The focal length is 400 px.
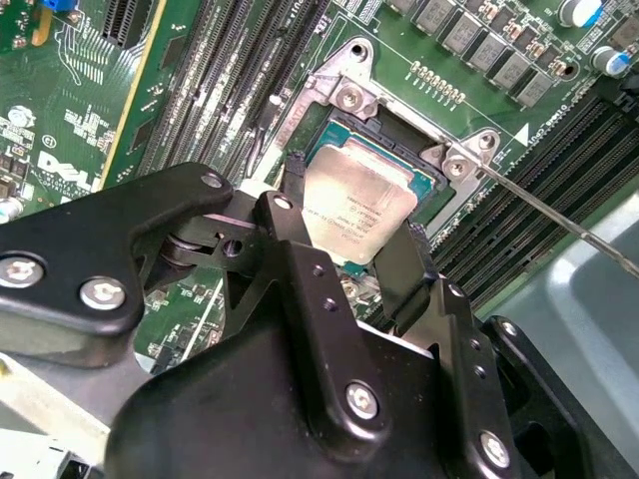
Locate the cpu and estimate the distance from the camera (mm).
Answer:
[360,205], 146 mm

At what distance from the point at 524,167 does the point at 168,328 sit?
0.182 m

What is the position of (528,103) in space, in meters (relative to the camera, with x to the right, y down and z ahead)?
(0.069, -0.044, 0.128)

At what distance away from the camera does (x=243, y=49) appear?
127 millimetres

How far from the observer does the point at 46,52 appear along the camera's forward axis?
13.1cm

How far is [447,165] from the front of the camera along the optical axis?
0.464ft

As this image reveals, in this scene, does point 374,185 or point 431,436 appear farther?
point 374,185

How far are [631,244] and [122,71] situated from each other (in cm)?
19.7

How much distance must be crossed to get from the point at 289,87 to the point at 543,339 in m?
0.139

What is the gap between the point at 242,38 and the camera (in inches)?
4.92

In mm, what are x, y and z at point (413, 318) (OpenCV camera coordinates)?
(30, 25, 124)

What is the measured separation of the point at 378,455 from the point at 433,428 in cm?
1.6

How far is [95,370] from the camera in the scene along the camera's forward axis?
61 mm

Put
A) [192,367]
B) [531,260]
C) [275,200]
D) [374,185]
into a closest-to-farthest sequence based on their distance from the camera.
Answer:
1. [192,367]
2. [275,200]
3. [374,185]
4. [531,260]

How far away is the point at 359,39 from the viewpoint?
0.125 m

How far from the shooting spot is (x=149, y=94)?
0.382 feet

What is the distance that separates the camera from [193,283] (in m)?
0.187

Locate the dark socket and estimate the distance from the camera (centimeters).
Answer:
(401,134), 14.1 centimeters

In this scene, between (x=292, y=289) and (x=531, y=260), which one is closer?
(x=292, y=289)
